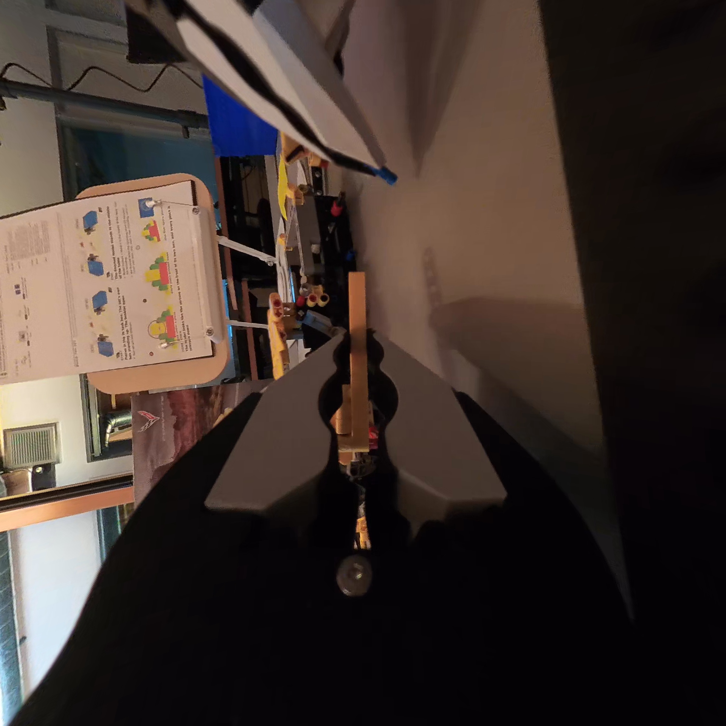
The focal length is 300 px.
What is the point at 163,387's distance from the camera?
507mm

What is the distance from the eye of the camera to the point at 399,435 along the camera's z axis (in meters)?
0.08

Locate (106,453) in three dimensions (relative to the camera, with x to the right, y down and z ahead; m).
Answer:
(-2.914, 1.029, 3.460)

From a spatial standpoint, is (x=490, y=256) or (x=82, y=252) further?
(x=82, y=252)

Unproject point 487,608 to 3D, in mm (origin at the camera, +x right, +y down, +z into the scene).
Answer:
(19, 37, 46)

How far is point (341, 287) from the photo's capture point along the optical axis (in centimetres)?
22.7

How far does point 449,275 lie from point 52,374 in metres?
0.66

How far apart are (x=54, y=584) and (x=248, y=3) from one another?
4611 mm

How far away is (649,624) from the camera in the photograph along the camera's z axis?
0.200 ft

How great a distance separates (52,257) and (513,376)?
0.71 metres

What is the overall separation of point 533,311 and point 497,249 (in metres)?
0.03

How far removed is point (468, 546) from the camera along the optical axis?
5.9 centimetres

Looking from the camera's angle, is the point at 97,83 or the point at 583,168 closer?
the point at 583,168

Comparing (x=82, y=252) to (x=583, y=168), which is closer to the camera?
(x=583, y=168)

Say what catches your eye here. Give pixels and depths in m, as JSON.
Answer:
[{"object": "stand", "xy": [216, 281], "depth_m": 0.486}, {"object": "blue pin", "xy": [387, 175], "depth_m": 0.143}, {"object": "long yellow holed beam", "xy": [356, 310], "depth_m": 0.146}]

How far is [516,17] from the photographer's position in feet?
0.29

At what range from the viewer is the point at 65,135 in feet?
11.28

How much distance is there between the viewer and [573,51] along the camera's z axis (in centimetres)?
6.0
